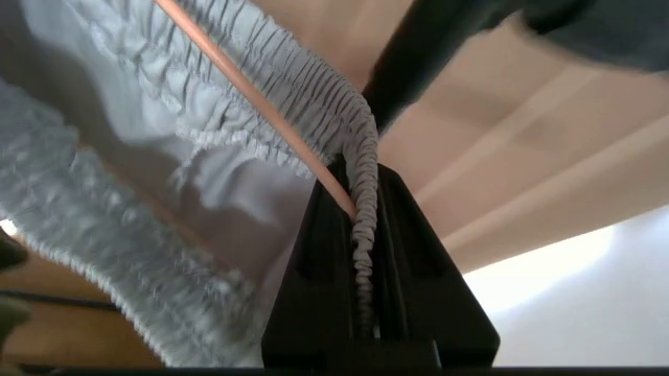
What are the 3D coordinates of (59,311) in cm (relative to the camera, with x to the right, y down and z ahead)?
(-67.2, 30.3, 83.6)

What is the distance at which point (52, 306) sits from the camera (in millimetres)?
836

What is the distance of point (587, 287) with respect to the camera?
719 millimetres

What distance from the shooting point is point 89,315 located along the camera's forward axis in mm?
860

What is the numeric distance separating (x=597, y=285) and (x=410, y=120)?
549mm

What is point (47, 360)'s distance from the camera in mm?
796

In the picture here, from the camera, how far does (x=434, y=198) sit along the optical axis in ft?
2.503

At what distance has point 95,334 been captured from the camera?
2.791 ft

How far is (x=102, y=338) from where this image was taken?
0.854 m

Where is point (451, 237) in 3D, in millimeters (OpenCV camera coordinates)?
(321, 131, 920)

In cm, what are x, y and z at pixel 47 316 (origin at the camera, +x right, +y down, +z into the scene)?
(-68.9, 31.0, 82.3)

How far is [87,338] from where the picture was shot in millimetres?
841

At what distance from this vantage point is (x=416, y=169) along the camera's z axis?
2.196ft
